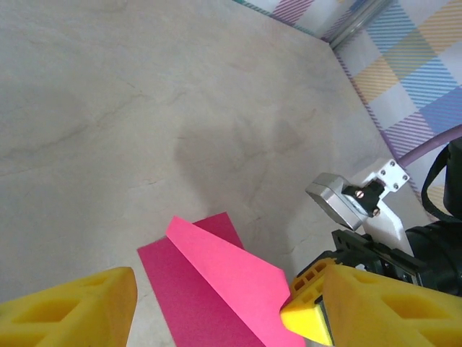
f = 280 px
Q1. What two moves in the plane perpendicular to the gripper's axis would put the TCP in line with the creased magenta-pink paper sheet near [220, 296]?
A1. left by 0.2 inches / down by 5.2 inches

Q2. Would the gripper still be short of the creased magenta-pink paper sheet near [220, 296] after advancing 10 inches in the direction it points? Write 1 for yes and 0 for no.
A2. 0

